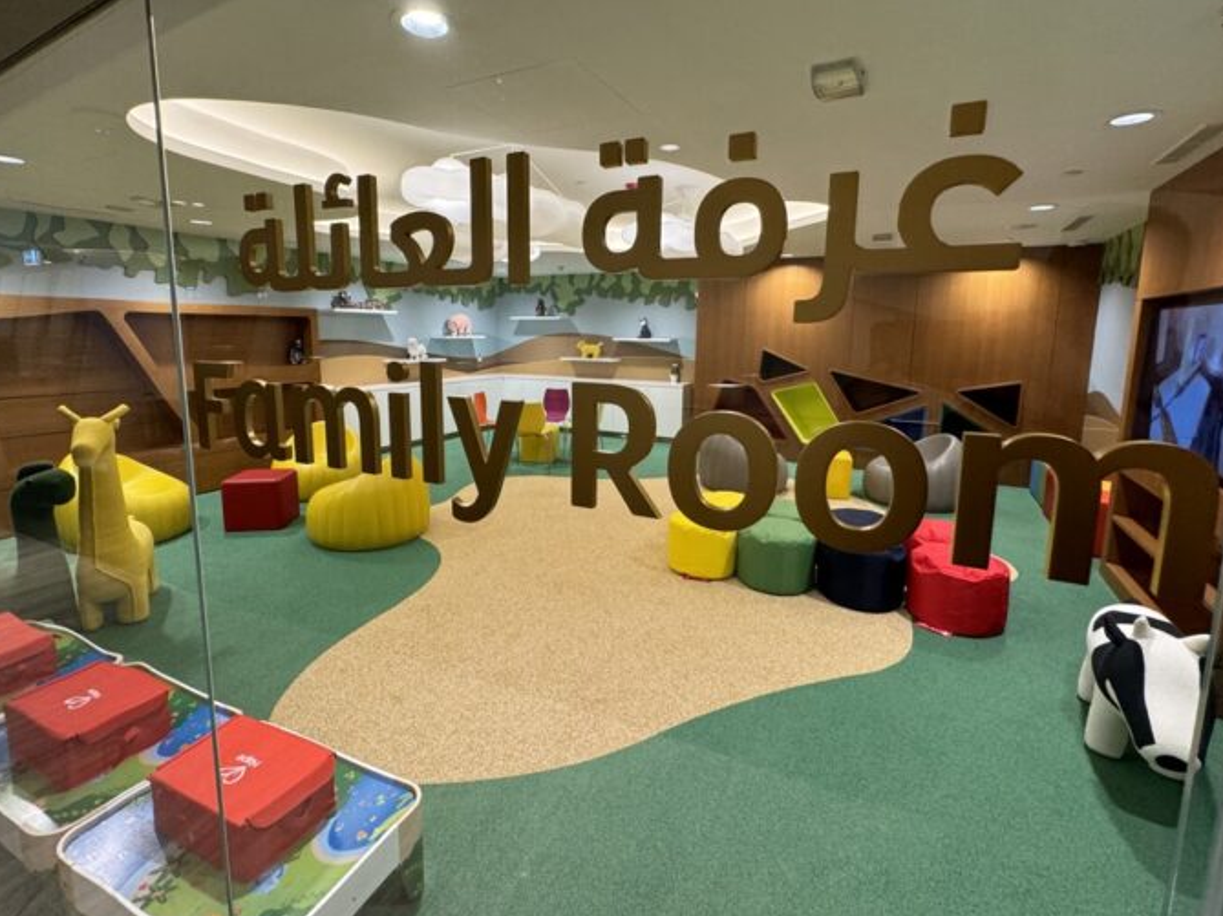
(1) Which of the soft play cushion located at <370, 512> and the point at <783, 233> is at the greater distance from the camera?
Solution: The soft play cushion located at <370, 512> is farther.
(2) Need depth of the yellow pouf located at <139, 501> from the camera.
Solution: I'd say 311.3 cm.
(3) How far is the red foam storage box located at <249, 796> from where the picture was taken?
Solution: Roughly 148.3 cm from the viewpoint.
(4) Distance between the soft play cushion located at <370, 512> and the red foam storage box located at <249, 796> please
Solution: My estimate is 212.7 cm.
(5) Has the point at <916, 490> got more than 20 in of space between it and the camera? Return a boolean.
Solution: True
